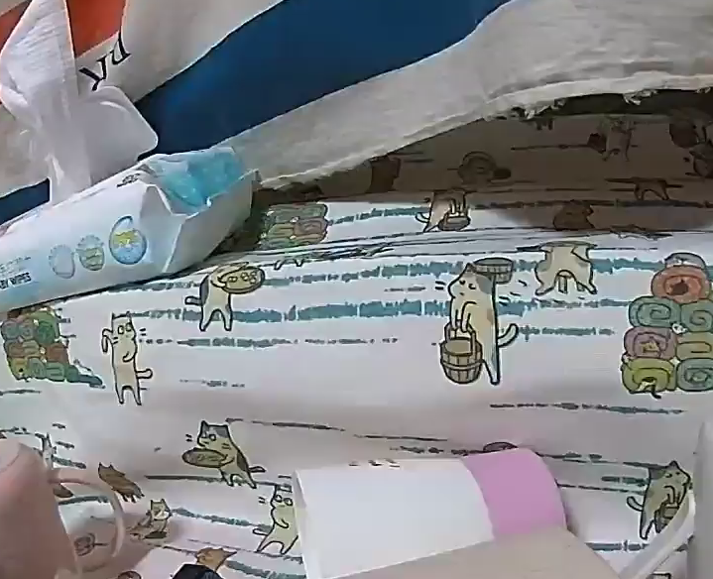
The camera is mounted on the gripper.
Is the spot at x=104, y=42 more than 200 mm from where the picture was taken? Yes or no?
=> yes
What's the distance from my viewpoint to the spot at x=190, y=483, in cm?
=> 35.2 cm
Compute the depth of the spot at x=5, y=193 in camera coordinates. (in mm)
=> 455 mm
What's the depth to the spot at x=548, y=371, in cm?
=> 25.2 cm
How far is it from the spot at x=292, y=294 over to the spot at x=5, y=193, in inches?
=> 12.8 in
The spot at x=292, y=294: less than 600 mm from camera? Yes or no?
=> yes
